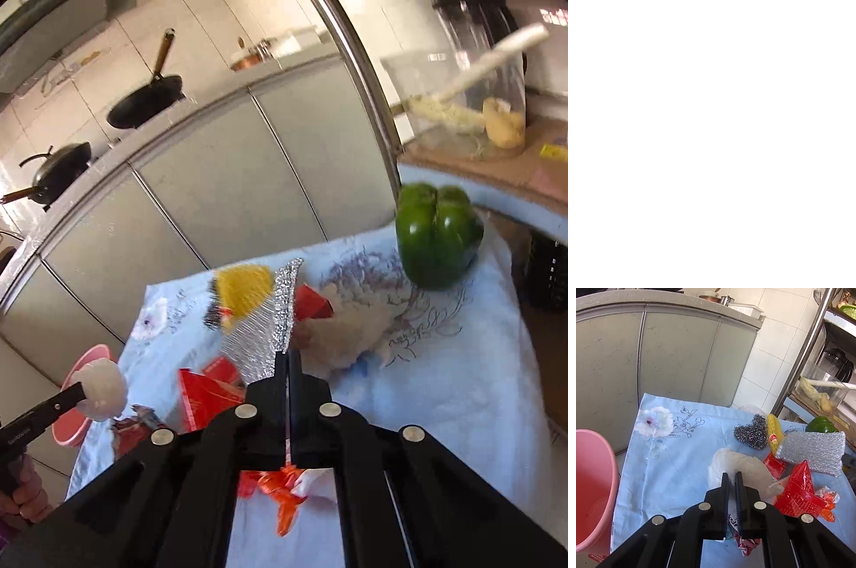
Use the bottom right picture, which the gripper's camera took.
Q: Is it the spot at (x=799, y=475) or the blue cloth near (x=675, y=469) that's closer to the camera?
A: spot at (x=799, y=475)
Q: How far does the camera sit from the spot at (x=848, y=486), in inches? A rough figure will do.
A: 10
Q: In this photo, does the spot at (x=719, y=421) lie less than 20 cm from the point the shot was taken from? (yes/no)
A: No.
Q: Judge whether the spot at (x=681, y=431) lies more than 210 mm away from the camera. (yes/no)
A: Yes.
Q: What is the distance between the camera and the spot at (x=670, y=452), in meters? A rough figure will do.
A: 0.24
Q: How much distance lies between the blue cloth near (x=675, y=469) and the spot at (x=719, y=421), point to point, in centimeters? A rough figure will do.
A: 15
